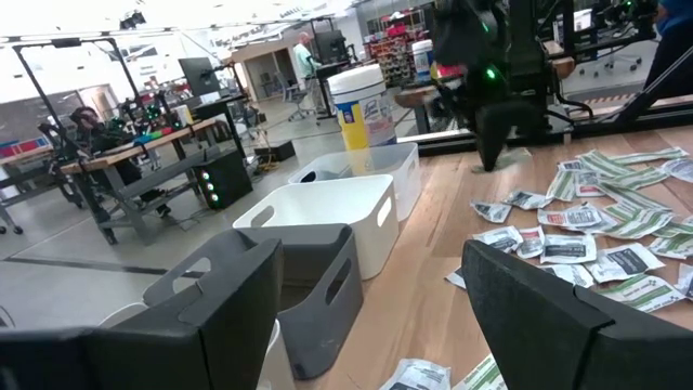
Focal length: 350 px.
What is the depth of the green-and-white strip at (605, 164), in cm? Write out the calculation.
Physical size ≈ 7.8 cm
Edge pixels: (580, 155), (627, 173)
Size in the image = √((627 - 580)² + (173 - 155)²) = 50 px
Depth = focal length × physical size / size in the image = 350 × 7.8 / 50 = 54.6 cm
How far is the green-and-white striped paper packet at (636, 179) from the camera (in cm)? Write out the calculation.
Physical size ≈ 6.9 cm
Edge pixels: (613, 185), (665, 172)
Size in the image = √((665 - 613)² + (185 - 172)²) = 54 px
Depth = focal length × physical size / size in the image = 350 × 6.9 / 54 = 44.7 cm
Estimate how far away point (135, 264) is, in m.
2.782
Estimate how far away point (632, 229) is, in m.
0.372
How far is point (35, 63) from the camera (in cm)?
332.1
